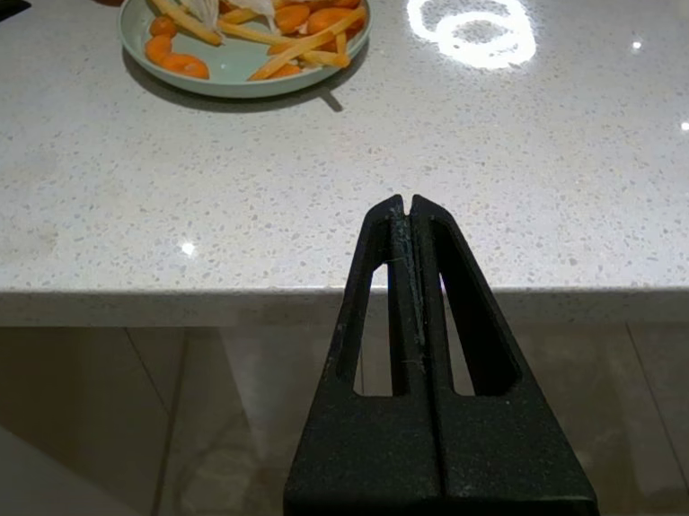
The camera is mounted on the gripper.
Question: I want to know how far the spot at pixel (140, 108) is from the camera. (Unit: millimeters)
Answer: Maybe 418 millimeters.

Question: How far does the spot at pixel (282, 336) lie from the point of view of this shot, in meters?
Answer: Looks like 1.284 meters.

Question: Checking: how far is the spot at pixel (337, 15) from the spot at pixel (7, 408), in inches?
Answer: About 17.7 inches apart.

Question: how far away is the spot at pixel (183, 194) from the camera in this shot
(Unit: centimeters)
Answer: Its depth is about 36.6 centimeters.

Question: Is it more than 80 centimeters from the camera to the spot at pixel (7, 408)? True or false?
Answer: false

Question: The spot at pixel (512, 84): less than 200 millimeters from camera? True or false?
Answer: false

